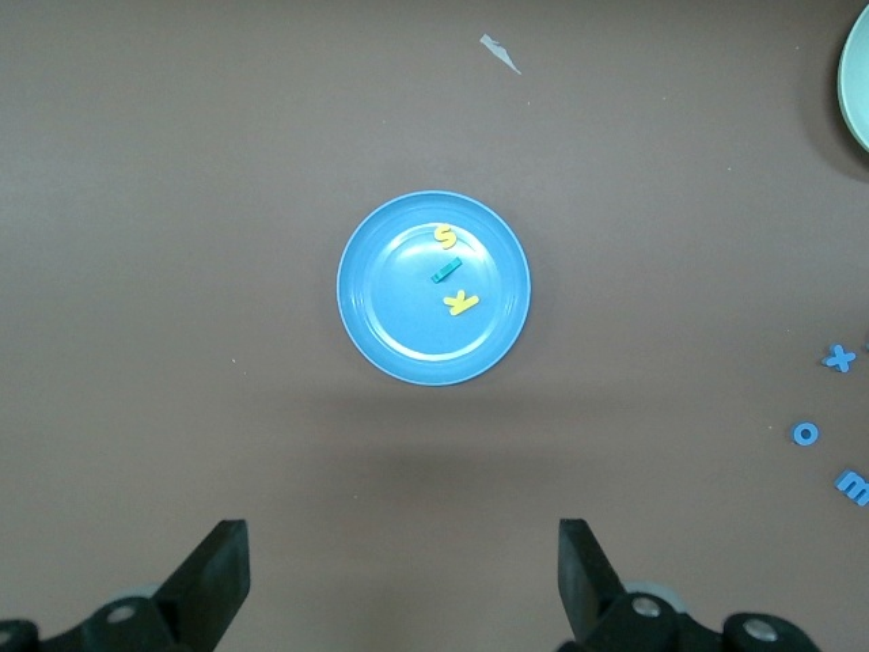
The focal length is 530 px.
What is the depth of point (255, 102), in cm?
54.9
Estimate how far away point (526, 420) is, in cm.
56.9
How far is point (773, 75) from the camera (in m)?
0.524
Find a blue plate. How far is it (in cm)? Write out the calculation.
Pixel: (399, 322)
Edges: (337, 288), (530, 288)
Apparent size = 530 - 337 = 193 px
Physical size ≈ 19.8 cm
Depth = focal length · physical size / apparent size = 530 · 19.8 / 193 = 54.4 cm
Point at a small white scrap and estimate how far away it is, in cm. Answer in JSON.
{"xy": [496, 48], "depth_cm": 53.4}
